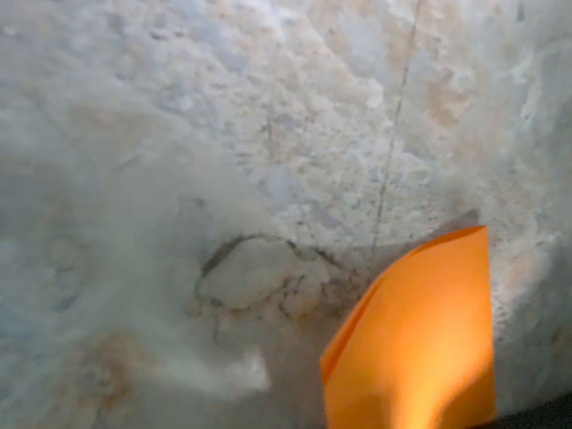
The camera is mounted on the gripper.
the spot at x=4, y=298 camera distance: 7.4 cm
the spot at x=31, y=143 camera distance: 7.2 cm
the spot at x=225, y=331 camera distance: 8.5 cm
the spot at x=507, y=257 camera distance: 10.7 cm
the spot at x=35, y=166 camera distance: 7.2 cm
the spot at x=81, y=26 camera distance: 7.1 cm
